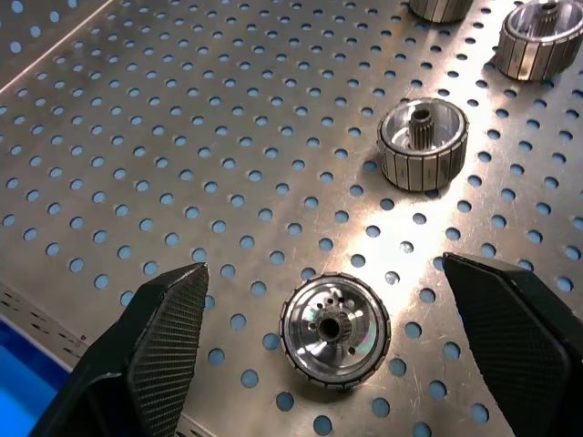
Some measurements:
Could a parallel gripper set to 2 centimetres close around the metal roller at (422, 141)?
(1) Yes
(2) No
2
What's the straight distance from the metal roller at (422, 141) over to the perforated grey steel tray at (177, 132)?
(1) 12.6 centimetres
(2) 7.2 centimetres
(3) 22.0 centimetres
1
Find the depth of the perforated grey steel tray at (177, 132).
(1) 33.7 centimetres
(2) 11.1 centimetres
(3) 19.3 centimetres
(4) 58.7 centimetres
3
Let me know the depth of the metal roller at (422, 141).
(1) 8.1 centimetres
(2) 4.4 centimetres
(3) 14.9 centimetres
3
